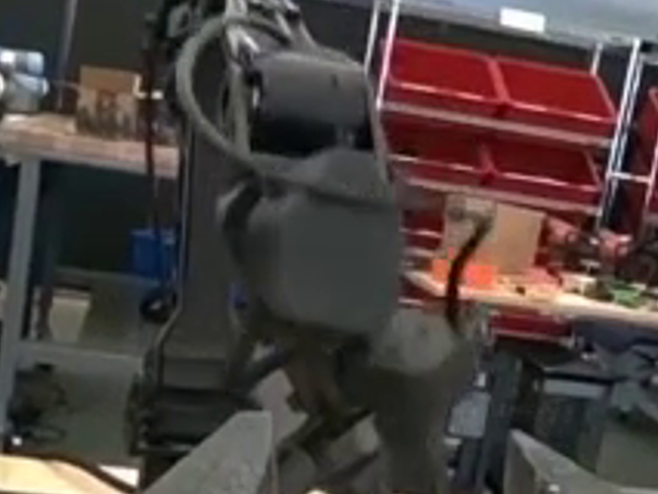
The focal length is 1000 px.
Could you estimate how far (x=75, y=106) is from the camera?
9.975 ft

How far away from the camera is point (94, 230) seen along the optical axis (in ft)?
10.968

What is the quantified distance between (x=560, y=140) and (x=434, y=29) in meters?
0.697

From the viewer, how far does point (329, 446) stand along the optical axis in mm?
483

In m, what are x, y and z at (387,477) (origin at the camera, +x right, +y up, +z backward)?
(0.029, -0.118, -0.513)

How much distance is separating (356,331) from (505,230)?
112.15 inches

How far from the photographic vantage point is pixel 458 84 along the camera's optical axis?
4078 millimetres

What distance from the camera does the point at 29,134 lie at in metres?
2.460

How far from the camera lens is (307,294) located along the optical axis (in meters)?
0.426

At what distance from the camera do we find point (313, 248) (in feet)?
1.393

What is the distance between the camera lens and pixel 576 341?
10.603 feet

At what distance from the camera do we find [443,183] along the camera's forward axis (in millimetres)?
4034

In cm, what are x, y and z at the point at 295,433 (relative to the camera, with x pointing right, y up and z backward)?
(-1.7, -9.0, -48.1)

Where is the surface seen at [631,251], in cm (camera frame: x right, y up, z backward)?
(100.4, -1.8, -339.3)

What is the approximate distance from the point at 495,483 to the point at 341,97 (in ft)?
8.268

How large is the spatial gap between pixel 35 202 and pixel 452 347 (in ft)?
7.221
